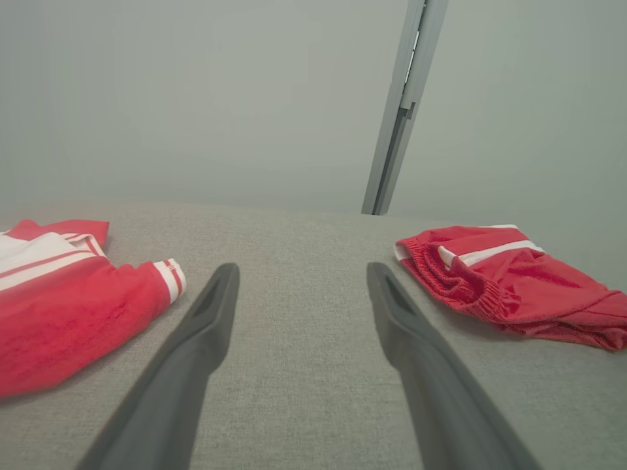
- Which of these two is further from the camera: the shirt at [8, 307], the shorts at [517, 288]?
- The shorts.
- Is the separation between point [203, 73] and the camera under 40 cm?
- No.
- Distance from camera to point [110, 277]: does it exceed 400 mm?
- No.
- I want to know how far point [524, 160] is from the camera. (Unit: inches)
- About 29.4 in.
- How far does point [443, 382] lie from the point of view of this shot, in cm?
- About 6.2 cm.
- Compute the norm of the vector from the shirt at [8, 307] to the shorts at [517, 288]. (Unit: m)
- About 0.366 m.
